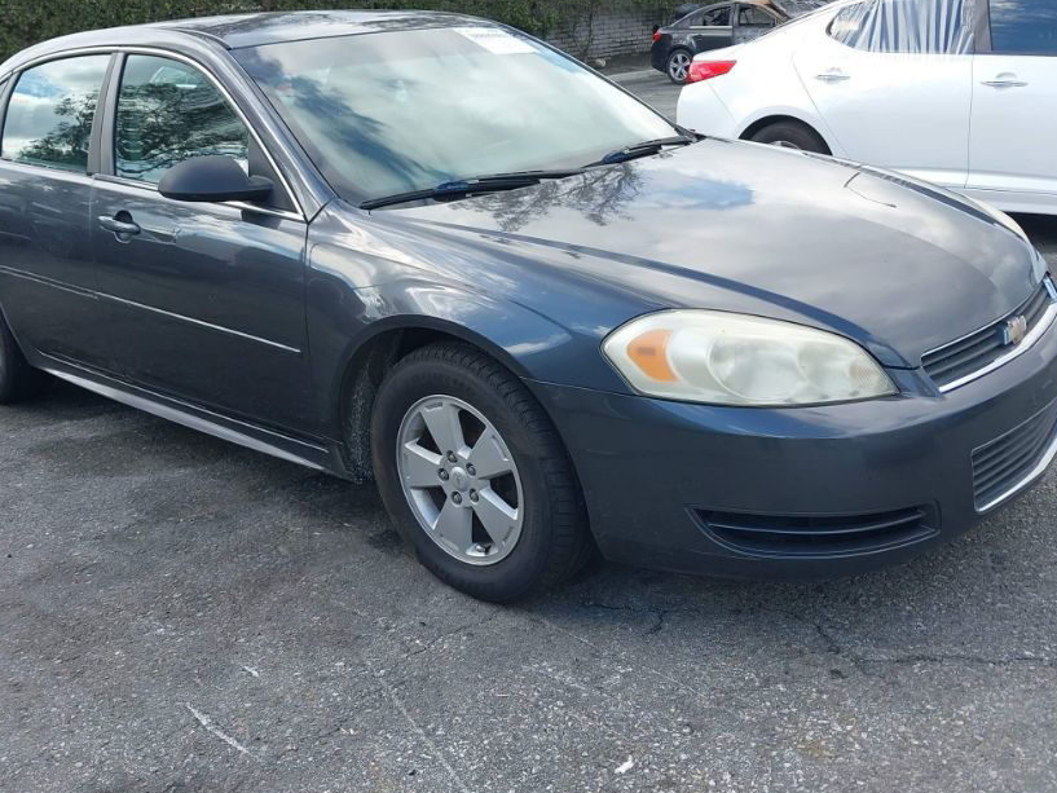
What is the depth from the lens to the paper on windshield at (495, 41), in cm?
442.6
